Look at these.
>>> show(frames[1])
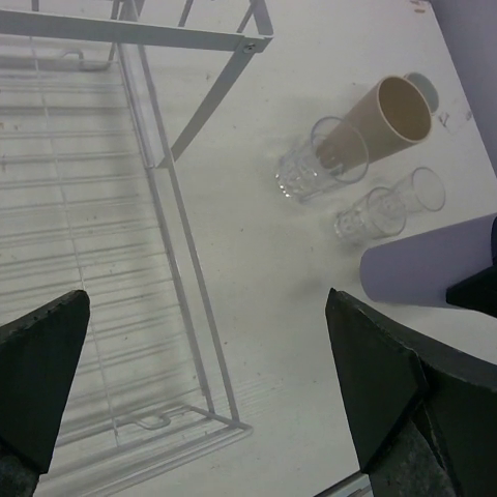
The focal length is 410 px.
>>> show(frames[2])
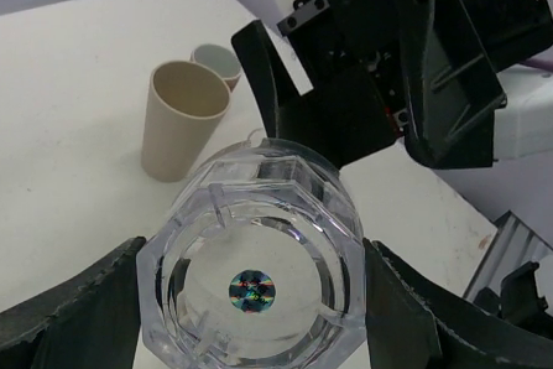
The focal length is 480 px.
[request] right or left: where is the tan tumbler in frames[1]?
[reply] Right.
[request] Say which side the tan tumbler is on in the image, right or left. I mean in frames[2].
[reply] Left.
